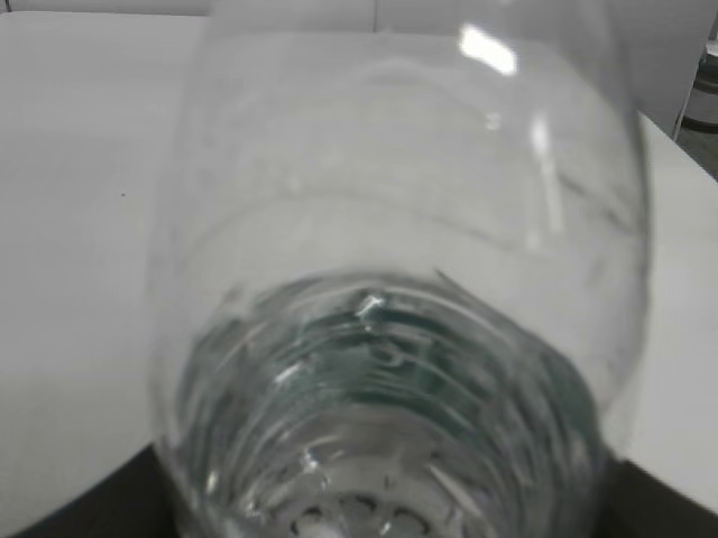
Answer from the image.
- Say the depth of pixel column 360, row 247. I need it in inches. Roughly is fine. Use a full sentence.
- The camera is separated from pixel column 360, row 247 by 10 inches.
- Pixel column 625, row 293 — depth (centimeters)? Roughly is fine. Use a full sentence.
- Looking through the camera, pixel column 625, row 293 is about 24 centimeters away.
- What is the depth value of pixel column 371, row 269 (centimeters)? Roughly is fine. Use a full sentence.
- The distance between the lens and pixel column 371, row 269 is 24 centimeters.
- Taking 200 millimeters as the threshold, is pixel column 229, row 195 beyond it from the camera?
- Yes
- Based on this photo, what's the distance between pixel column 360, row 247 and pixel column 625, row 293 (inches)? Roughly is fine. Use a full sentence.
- Pixel column 360, row 247 and pixel column 625, row 293 are 5 inches apart.
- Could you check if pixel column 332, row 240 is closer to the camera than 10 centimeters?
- No
